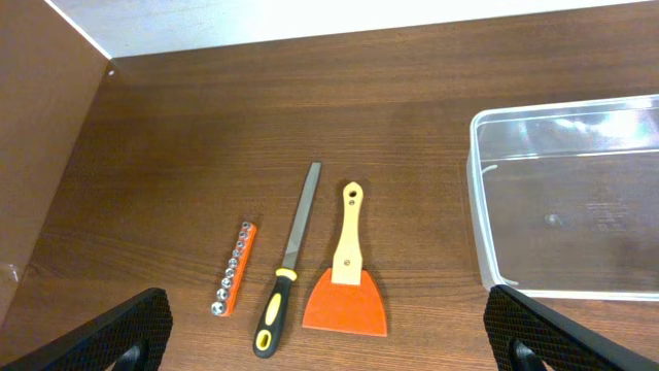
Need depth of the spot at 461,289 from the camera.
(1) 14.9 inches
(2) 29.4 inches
1

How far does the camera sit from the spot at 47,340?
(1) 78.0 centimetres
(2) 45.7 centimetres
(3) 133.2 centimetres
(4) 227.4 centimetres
2

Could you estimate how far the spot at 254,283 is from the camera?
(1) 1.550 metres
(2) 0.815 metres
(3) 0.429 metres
3

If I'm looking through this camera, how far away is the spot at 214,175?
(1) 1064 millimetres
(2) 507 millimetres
2

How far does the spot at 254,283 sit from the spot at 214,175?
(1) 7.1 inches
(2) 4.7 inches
1

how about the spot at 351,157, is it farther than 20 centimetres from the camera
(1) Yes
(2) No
1

